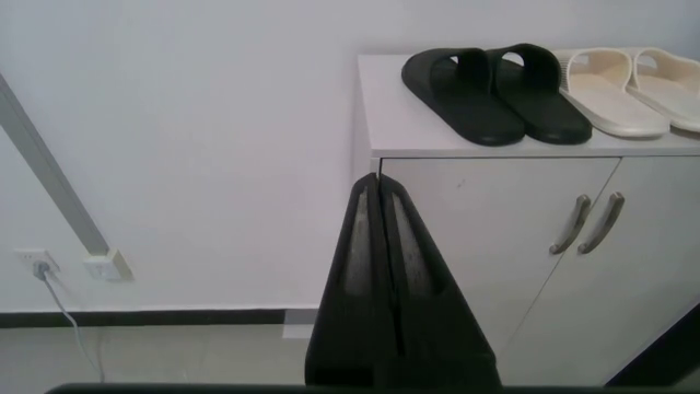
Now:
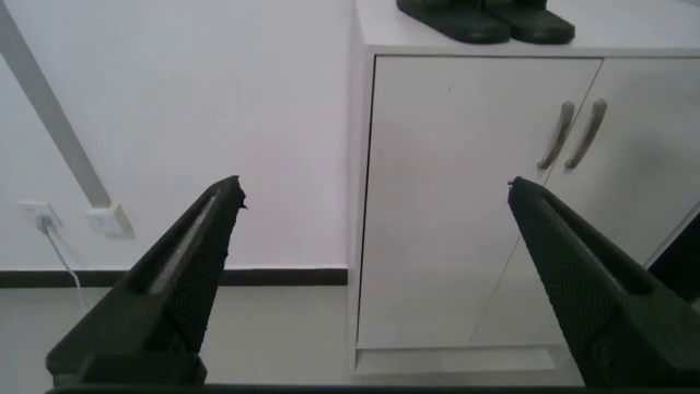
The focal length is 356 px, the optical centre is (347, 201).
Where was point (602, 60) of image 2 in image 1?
[620, 159]
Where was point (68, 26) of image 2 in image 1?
[65, 87]
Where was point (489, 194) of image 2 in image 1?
[498, 275]
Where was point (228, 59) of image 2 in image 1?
[228, 117]
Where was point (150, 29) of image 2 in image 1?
[148, 89]
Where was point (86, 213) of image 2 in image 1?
[85, 262]
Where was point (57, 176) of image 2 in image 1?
[54, 226]
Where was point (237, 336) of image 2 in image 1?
[237, 382]
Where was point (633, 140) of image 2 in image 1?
[650, 227]
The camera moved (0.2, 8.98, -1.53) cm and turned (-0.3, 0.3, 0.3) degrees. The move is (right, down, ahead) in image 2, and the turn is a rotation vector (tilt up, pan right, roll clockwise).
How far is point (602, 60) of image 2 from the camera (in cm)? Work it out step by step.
In image 1: (620, 159)
Lens distortion: small
Corrected for the turn = (620, 159) rotated by (0.3, -0.3, -0.3) degrees = (617, 156)
Disparity in y = 156 - 60 = 96 px
Pixels from centre = 156 - 201 = -45 px
Depth = (focal length × move down - pixels from centre × move ahead) / disparity = (356 × 8.98 - (-45) × (-1.53)) / 96 = (3196.88 - 68.85) / 96 = 3128.03 / 96 = 32.6 cm
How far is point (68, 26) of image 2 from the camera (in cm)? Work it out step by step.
In image 1: (65, 87)
Lens distortion: small
Corrected for the turn = (65, 87) rotated by (0.3, -0.3, -0.3) degrees = (61, 86)
Disparity in y = 86 - 26 = 60 px
Pixels from centre = 86 - 201 = -115 px
Depth = (focal length × move down - pixels from centre × move ahead) / disparity = (356 × 8.98 - (-115) × (-1.53)) / 60 = (3196.88 - 175.95) / 60 = 3020.93 / 60 = 50.3 cm
